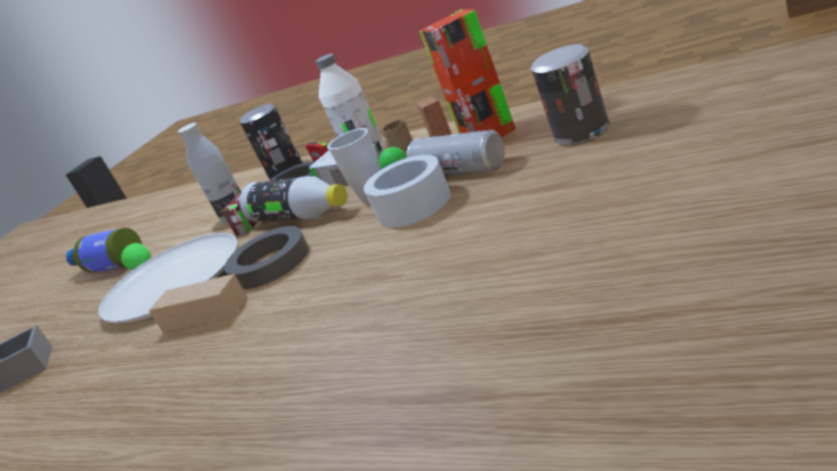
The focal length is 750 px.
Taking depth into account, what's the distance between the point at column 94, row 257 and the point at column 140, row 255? 9.9cm.
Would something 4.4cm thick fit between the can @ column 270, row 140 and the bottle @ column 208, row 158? Yes.
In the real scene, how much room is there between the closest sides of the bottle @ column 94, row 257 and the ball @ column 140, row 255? 1.5cm.
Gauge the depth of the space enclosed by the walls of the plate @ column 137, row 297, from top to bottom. 1.3cm.
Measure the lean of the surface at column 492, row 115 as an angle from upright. 0 degrees.
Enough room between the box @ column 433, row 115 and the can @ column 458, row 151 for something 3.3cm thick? Yes.
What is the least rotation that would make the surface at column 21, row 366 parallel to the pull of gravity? 0 degrees.
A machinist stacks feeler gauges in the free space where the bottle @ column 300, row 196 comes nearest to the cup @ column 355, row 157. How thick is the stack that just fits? 1.0cm.
